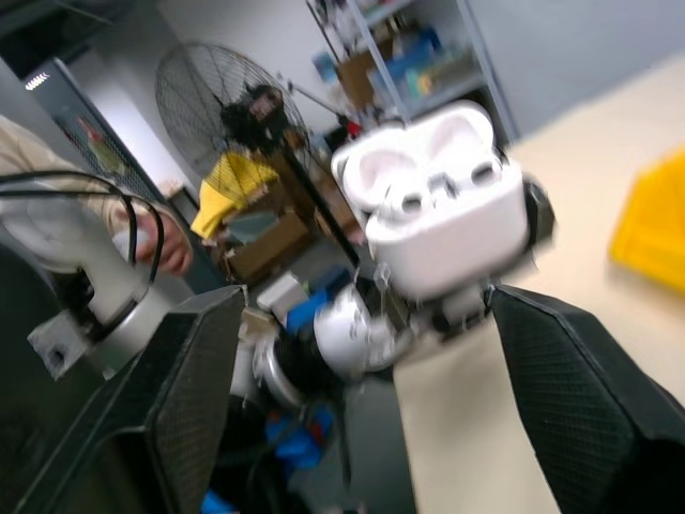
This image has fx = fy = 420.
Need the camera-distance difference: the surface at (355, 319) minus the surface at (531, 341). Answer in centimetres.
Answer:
22.7 centimetres.
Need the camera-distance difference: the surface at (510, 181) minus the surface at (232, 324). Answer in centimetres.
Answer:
3.1 centimetres.
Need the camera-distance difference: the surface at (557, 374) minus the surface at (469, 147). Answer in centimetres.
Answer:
-5.9 centimetres.
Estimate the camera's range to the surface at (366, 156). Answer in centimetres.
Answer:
14.0 centimetres.
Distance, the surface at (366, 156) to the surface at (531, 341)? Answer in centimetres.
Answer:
8.1 centimetres.
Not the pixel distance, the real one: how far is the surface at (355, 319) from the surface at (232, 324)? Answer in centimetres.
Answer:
22.2 centimetres.
